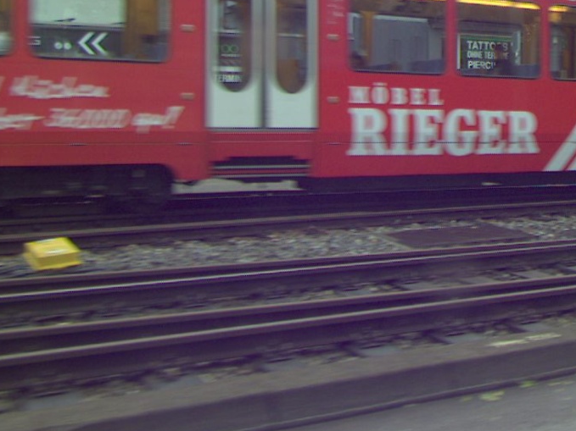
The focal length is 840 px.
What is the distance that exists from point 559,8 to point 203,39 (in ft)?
22.3

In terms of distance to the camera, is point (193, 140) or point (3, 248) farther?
point (193, 140)

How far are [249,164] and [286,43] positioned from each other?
10.8ft

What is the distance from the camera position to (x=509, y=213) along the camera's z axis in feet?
35.9

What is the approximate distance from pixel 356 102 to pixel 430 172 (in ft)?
5.38

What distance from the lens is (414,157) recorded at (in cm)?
1136

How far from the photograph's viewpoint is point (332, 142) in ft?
35.5

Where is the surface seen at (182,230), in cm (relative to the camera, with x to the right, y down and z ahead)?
(-111, 14, 928)

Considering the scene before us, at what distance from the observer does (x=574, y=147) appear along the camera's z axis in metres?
12.4

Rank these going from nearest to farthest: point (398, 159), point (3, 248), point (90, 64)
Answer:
point (3, 248)
point (90, 64)
point (398, 159)

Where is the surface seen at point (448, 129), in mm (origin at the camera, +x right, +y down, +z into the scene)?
(2241, -1146, 11467)

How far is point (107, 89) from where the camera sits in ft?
31.6

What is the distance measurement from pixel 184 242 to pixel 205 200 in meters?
2.26

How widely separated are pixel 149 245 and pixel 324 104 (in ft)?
10.9

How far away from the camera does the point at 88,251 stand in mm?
8064

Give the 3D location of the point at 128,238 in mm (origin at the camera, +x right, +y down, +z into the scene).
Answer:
(-1601, 205, 8903)

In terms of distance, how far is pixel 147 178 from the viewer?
33.5 feet

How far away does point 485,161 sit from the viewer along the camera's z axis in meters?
11.8

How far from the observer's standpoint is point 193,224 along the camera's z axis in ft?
30.7

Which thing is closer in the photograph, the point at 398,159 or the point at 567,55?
the point at 398,159

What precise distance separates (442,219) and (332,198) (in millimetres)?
1862

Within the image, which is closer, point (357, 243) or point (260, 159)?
point (357, 243)

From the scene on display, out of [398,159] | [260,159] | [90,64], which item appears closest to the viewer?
[90,64]
